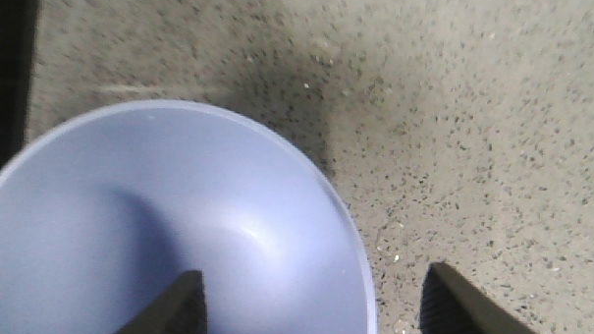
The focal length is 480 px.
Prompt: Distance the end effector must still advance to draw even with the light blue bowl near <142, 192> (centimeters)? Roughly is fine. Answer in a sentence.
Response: The axial distance from the jaws to the light blue bowl near <142, 192> is 10 cm.

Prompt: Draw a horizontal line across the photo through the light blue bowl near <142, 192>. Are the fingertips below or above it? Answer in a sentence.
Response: In the photo, the fingertips are below the light blue bowl near <142, 192>.

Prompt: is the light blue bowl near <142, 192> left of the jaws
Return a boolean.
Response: True

